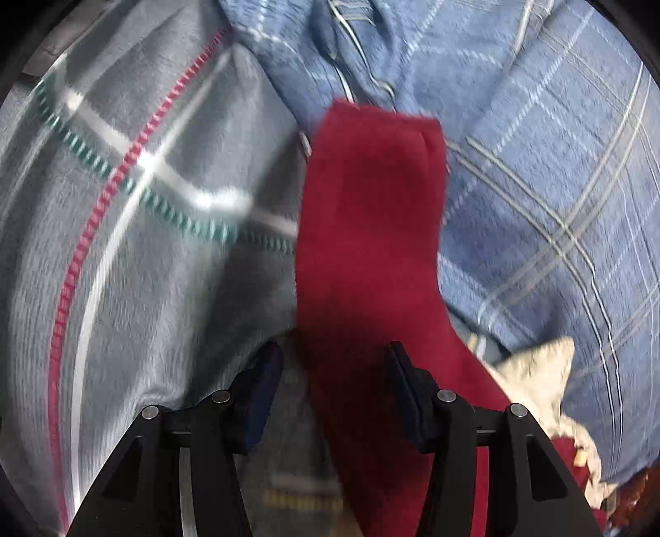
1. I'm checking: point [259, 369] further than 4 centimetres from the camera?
yes
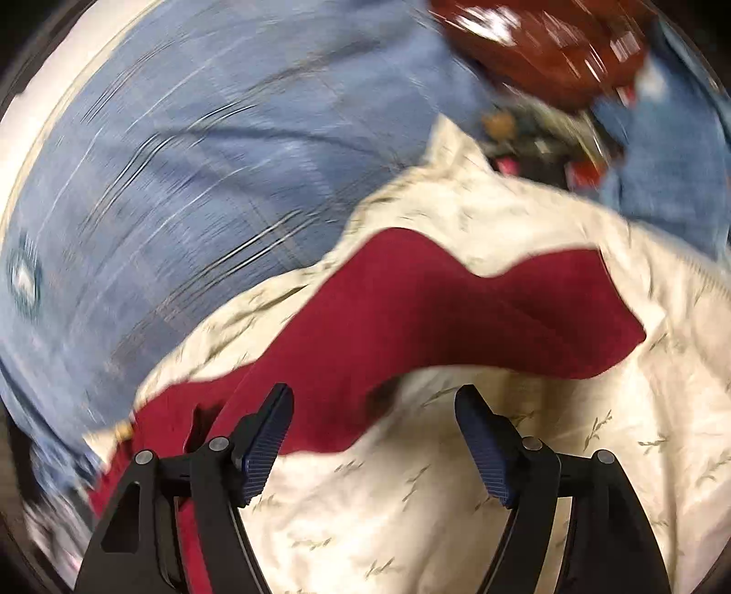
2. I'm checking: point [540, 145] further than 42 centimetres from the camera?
no
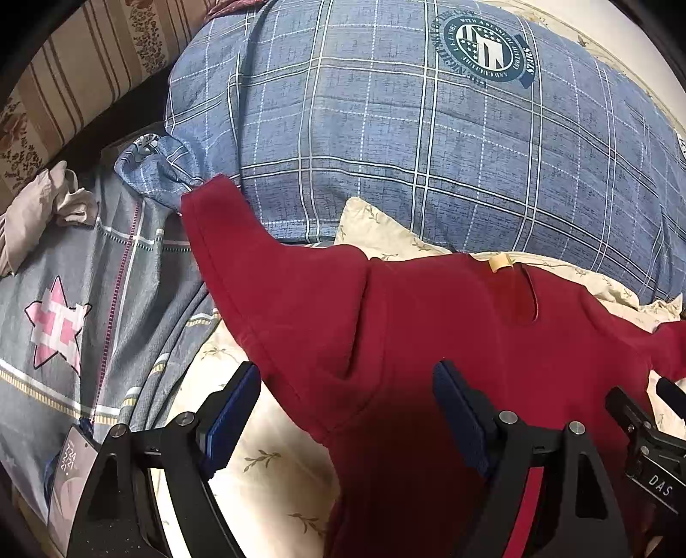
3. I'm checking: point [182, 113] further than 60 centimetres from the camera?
no
